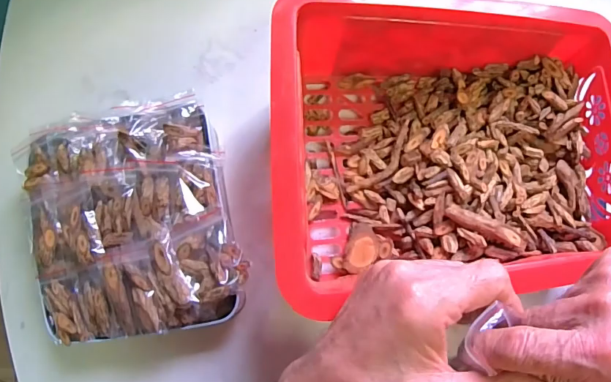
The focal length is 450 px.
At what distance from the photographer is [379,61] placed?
37.8 cm

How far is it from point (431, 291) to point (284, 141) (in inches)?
5.39

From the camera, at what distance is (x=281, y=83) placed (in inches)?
11.19

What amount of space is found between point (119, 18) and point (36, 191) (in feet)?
0.684

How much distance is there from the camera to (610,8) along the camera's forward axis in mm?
450

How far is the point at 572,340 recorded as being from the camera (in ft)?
0.512

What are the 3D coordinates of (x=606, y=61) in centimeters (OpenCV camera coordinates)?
(25.3, -11.1, 30.9)

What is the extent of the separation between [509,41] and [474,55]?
1.48 inches

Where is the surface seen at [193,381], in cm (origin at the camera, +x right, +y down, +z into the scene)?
(-10.8, 17.1, 37.6)

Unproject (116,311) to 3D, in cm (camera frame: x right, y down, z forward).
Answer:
(-14.8, 9.1, 31.5)

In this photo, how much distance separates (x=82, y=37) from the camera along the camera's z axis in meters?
0.433

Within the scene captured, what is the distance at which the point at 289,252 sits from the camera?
0.266 meters

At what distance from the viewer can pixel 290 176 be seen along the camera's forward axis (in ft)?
0.902

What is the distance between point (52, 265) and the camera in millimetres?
331

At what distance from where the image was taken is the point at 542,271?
268 mm
